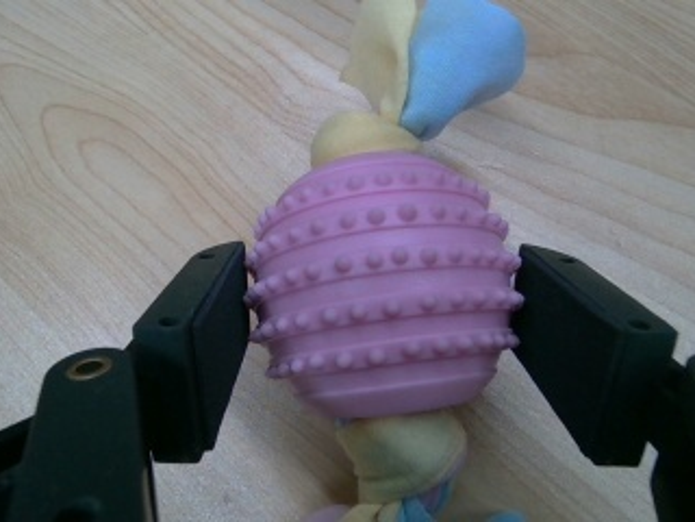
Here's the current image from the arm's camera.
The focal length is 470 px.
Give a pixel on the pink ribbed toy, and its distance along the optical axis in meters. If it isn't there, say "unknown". column 383, row 288, 0.073m
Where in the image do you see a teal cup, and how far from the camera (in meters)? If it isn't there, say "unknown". unknown
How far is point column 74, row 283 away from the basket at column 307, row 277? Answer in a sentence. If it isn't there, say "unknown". unknown
